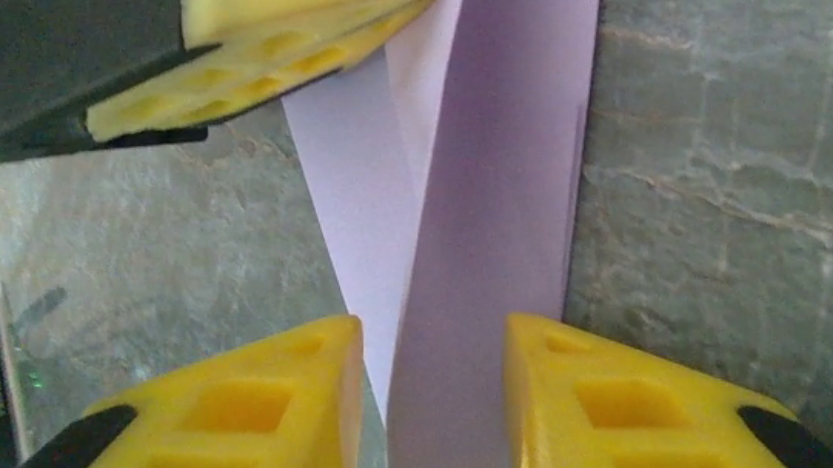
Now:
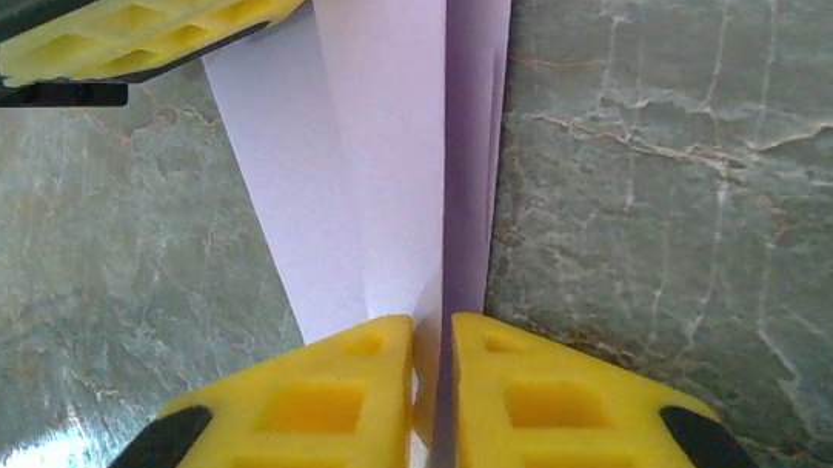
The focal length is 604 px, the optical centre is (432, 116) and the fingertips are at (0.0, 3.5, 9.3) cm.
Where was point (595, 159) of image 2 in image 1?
[685, 220]
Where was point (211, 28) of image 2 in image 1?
[286, 78]
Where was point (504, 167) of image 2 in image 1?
[586, 220]
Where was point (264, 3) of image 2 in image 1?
[337, 54]
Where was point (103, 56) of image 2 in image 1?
[184, 109]
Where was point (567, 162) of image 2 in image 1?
[654, 221]
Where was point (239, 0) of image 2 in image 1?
[313, 54]
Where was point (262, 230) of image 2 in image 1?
[333, 267]
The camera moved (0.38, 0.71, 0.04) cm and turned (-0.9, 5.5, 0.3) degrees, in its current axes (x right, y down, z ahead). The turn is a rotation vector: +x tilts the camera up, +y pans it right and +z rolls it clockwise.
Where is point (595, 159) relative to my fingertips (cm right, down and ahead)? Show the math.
In image 1: (685, 220)
Lens distortion: small
With the camera's turn undone = (685, 220) rotated by (0.9, -5.5, -0.3) degrees = (619, 206)
Disparity in y = 206 - 159 = 47 px
Pixels from centre = 206 - 116 = 90 px
Depth = (focal length · move down - pixels from centre · move ahead) / disparity = (604 · 0.71 - 90 · 0.04) / 47 = (428.84 - 3.6) / 47 = 425.24 / 47 = 9.0 cm
Right of the camera = (x - centre x) · depth / focal length = (595 - 432) · 9.0 / 604 = 2.4 cm
Down from the camera = (y - centre y) · depth / focal length = (159 - 116) · 9.0 / 604 = 0.6 cm
From the fingertips = (right, down, depth) - fingertips = (2.4, 0.6, 9.0) - (0.0, 3.5, 9.3) = (2.4, -2.9, -0.3) cm
Would closing now pinch that exact spot? no
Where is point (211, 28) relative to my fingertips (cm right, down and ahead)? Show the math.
In image 1: (286, 78)
Lens distortion: small
With the camera's turn undone = (286, 78) rotated by (0.9, -5.5, -0.3) degrees = (223, 68)
Disparity in y = 68 - 28 = 40 px
Pixels from centre = 68 - 116 = -48 px
Depth = (focal length · move down - pixels from centre · move ahead) / disparity = (604 · 0.71 - (-48) · 0.04) / 40 = (428.84 - (-1.92)) / 40 = 430.76 / 40 = 10.8 cm
Right of the camera = (x - centre x) · depth / focal length = (211 - 432) · 10.8 / 604 = -4.0 cm
Down from the camera = (y - centre y) · depth / focal length = (28 - 116) · 10.8 / 604 = -1.6 cm
From the fingertips = (right, down, depth) - fingertips = (-4.0, -1.6, 10.8) - (0.0, 3.5, 9.3) = (-4.0, -5.1, 1.5) cm
Would closing now pinch that exact spot? no
